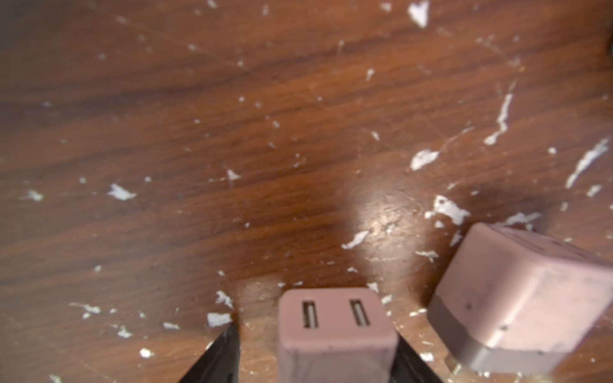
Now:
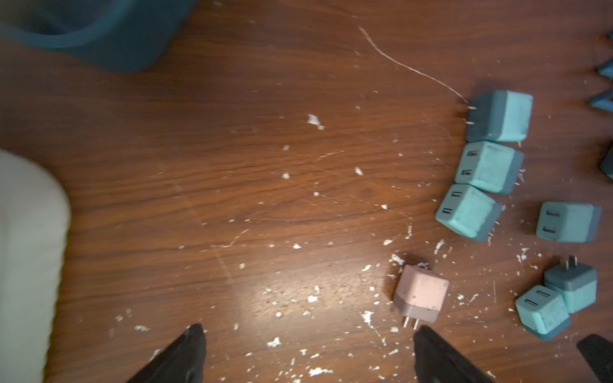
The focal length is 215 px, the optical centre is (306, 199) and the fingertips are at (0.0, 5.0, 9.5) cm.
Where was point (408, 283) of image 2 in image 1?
[484, 281]
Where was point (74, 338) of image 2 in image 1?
out of view
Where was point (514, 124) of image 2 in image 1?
out of view
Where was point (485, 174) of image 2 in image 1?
out of view
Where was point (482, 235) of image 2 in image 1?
out of view
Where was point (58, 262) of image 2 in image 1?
out of view
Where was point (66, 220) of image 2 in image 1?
out of view
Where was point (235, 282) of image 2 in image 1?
out of view
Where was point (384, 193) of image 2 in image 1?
out of view
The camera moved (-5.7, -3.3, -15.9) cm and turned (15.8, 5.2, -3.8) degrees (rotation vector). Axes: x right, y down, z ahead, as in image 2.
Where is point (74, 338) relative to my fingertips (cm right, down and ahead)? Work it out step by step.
Match in image 1: out of view, so can't triangulate
Depth ~ 19.3 cm
Right of the camera ~ -20.9 cm
Down from the camera ~ 11.7 cm
Offset = (right, down, depth) - fingertips = (-20.9, 11.7, 19.3) - (0.0, 5.0, 9.5) = (-20.9, 6.7, 9.8) cm
Between the fingers? no
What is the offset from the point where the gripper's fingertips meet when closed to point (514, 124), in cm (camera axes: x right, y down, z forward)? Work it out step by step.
Match in image 1: out of view, so can't triangulate
Depth ~ 20.6 cm
Right of the camera ~ 20.0 cm
Down from the camera ~ -6.8 cm
Offset = (right, down, depth) - fingertips = (20.0, -6.8, 20.6) - (0.0, 5.0, 9.5) = (20.0, -11.8, 11.1) cm
Between the fingers? no
